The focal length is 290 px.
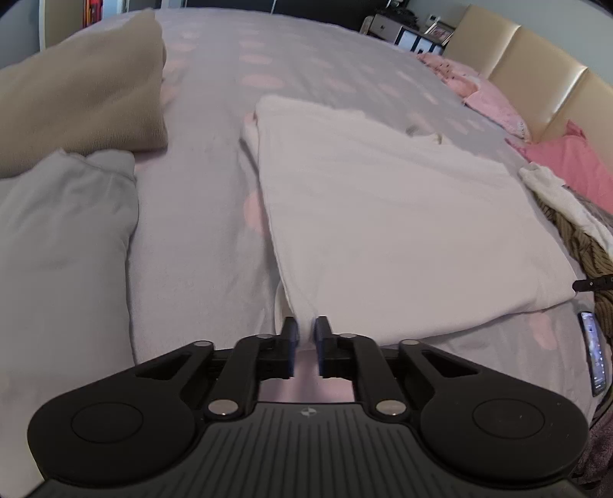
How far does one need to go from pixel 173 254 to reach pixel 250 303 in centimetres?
6.8

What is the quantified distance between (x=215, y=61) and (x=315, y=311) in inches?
20.45

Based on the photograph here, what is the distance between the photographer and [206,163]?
25.6 cm

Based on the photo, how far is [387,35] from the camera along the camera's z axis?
1.378m

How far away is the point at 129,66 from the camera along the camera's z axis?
212 mm

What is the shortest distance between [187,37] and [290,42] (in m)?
0.290

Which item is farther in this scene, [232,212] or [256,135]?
[256,135]

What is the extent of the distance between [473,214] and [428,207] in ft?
0.262

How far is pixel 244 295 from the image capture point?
0.635 ft

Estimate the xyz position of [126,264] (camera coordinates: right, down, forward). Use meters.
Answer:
(-0.132, 0.006, 0.177)

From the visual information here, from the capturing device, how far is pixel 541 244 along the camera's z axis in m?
0.355

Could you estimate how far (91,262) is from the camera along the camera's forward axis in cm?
14.2

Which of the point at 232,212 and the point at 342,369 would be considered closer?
the point at 342,369

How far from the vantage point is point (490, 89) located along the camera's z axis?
0.953 meters

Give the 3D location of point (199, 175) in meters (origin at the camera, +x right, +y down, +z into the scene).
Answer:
(-0.102, -0.075, 0.245)

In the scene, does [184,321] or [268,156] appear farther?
[268,156]

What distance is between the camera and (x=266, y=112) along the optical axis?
0.307 meters
